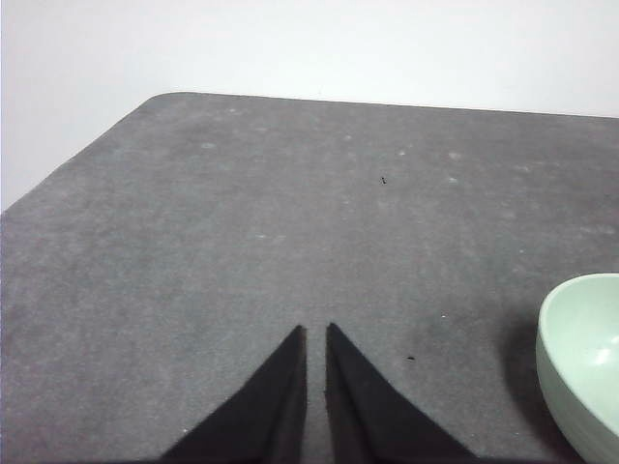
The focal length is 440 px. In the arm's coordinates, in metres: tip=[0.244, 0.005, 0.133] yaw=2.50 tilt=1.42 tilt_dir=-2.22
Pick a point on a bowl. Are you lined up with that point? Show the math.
Bowl: pixel (576, 350)
Spot straight below the gripper: below the image
Gap right in the image ≈ 0.149 m
Gap up in the image ≈ 0.094 m
Image right, in the arm's axes = (cos(yaw), sin(yaw)) = (cos(2.50), sin(2.50)) = (-0.801, 0.598)
Image up, in the arm's axes = (-sin(yaw), cos(yaw)) = (-0.598, -0.801)
Move = gap right × image right + gap up × image up = 0.149 × (-0.801, 0.598) + 0.094 × (-0.598, -0.801) = (-0.176, 0.014) m
New position = tip + move = (0.244, 0.005) + (-0.176, 0.014) = (0.068, 0.019) m
Distance to move = √((-0.176)² + 0.014²) = 0.177 m
Lined up (within 0.02 m)? 0.177 ≥ 0.02, so no
